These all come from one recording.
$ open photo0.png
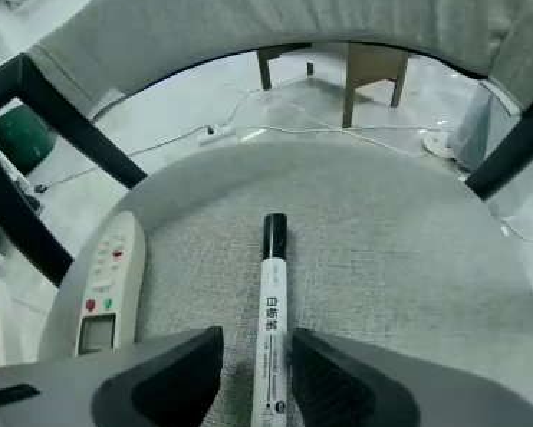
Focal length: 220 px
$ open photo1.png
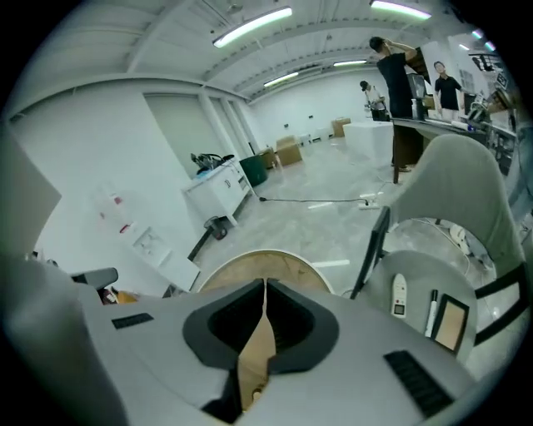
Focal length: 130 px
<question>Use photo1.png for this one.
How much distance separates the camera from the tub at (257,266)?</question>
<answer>59.2cm from the camera.</answer>
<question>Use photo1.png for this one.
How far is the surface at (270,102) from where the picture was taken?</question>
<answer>Roughly 402.0cm.</answer>
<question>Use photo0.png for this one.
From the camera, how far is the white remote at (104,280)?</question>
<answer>12.7cm.</answer>
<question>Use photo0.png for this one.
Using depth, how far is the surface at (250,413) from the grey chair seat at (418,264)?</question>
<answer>Roughly 13.8cm in a straight line.</answer>
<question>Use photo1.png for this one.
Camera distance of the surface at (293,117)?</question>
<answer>Looks like 427.5cm.</answer>
